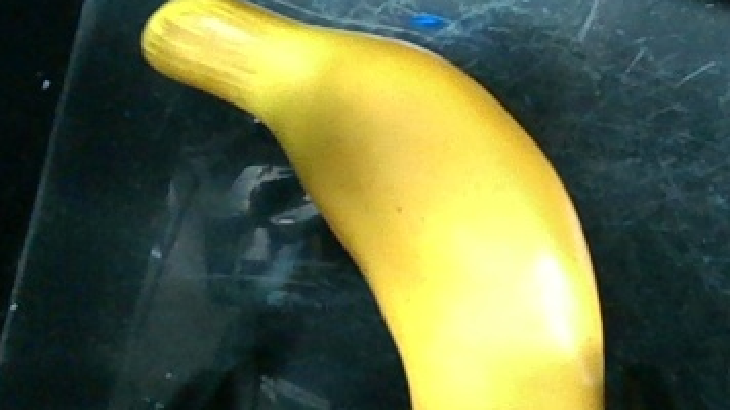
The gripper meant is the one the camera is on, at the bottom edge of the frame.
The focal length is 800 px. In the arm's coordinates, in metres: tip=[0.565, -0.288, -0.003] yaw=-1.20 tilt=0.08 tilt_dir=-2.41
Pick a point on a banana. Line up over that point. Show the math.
Banana: pixel (441, 197)
Going straight down, the gripper lands at: (432, 395)
Gap right in the picture ≈ 0.004 m
Gap up in the picture ≈ 0.052 m
Picture right, in the arm's axes = (cos(yaw), sin(yaw)) = (cos(-1.20), sin(-1.20)) = (0.362, -0.932)
Picture up, in the arm's axes = (-sin(yaw), cos(yaw)) = (0.932, 0.362)
Move = gap right * picture right + gap up * picture up = 0.004 * (0.362, -0.932) + 0.052 * (0.932, 0.362) = (0.050, 0.015) m
Goal = tip + move = (0.565, -0.288) + (0.050, 0.015) = (0.615, -0.273) m
Length of the move = sqrt(0.050^2 + 0.015^2) = 0.052 m
Lined up to begin with (within 0.02 m)? 0.052 >= 0.02, so no
